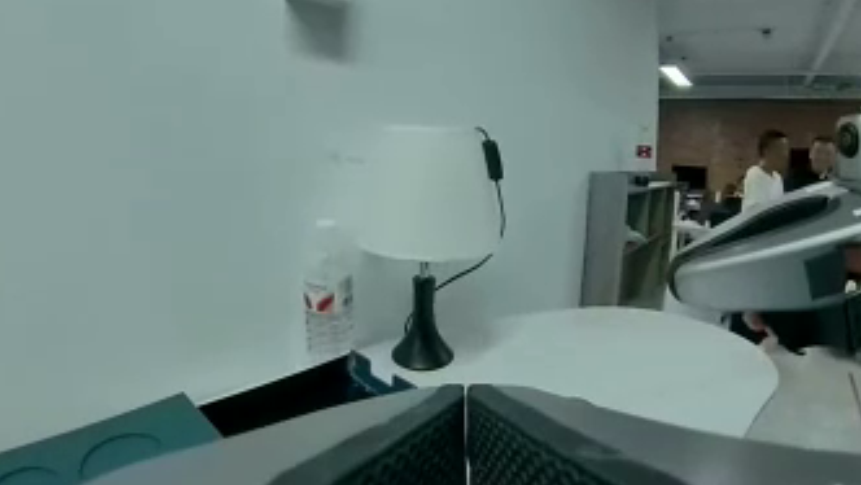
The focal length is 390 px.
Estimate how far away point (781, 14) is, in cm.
272.6
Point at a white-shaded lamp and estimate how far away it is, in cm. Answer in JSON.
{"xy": [429, 198], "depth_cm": 48.8}
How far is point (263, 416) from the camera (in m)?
0.41
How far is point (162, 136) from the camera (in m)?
0.39
